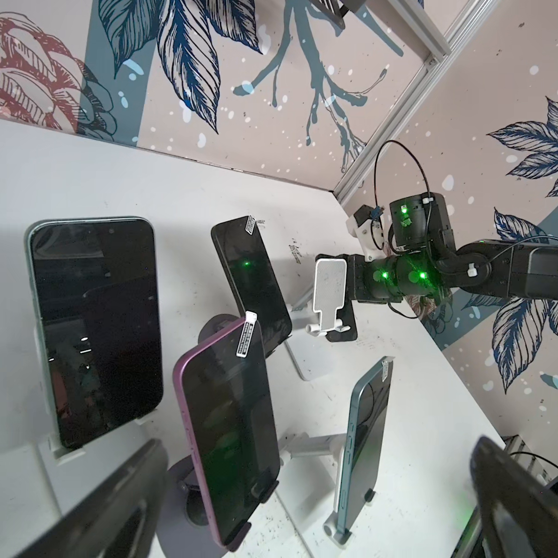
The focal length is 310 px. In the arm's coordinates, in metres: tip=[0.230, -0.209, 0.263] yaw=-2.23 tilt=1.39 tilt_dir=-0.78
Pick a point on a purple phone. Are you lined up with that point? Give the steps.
Purple phone: pixel (221, 382)
Spot straight below the gripper: below the image
Gap right in the image ≈ -0.004 m
Gap up in the image ≈ 0.079 m
Image right, in the arm's axes = (cos(yaw), sin(yaw)) = (cos(-2.23), sin(-2.23)) = (-0.612, -0.790)
Image up, in the arm's axes = (-sin(yaw), cos(yaw)) = (0.790, -0.612)
Move = gap right * image right + gap up * image up = -0.004 * (-0.612, -0.790) + 0.079 * (0.790, -0.612) = (0.065, -0.045) m
Target = tip + move = (0.230, -0.209) + (0.065, -0.045) = (0.295, -0.254) m
Distance to move = sqrt(0.065^2 + (-0.045)^2) = 0.079 m
Lined up (within 0.02 m)? 0.079 >= 0.02, so no
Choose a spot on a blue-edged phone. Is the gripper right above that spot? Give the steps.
Blue-edged phone: pixel (370, 396)
Spot straight below the gripper: below the image
Gap right in the image ≈ 0.121 m
Gap up in the image ≈ 0.105 m
Image right, in the arm's axes = (cos(yaw), sin(yaw)) = (cos(-2.23), sin(-2.23)) = (-0.612, -0.790)
Image up, in the arm's axes = (-sin(yaw), cos(yaw)) = (0.790, -0.612)
Move = gap right * image right + gap up * image up = 0.121 * (-0.612, -0.790) + 0.105 * (0.790, -0.612) = (0.009, -0.160) m
Target = tip + move = (0.230, -0.209) + (0.009, -0.160) = (0.239, -0.369) m
Distance to move = sqrt(0.009^2 + (-0.160)^2) = 0.160 m
Lined up (within 0.02 m)? 0.160 >= 0.02, so no
